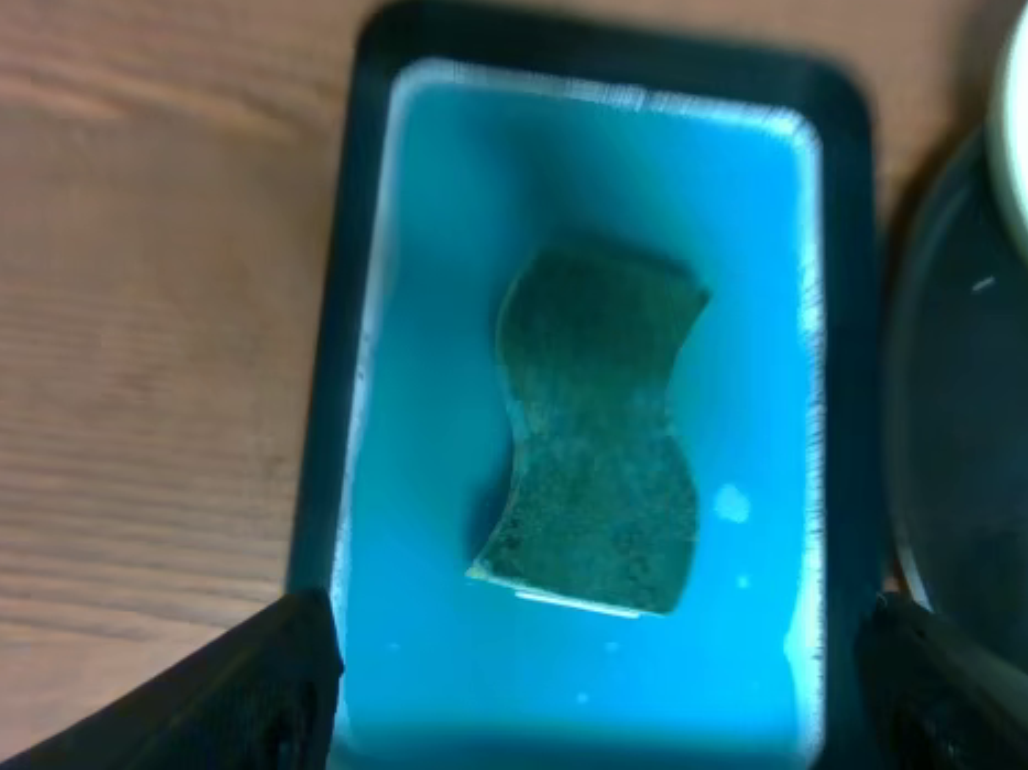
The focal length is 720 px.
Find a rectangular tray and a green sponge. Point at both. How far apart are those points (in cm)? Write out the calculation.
Rectangular tray: at (547, 130), depth ~ 28.0 cm
Green sponge: at (591, 542), depth ~ 23.0 cm
Gap across the image ~ 15.1 cm
Depth gap = 28.0 - 23.0 = 5.0 cm
Total distance = sqrt(gap across the image**2 + depth gap**2) = sqrt(15.1**2 + 5.0**2) = 15.9 cm
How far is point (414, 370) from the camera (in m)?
0.255
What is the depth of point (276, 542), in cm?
24.0
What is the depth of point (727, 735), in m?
0.251
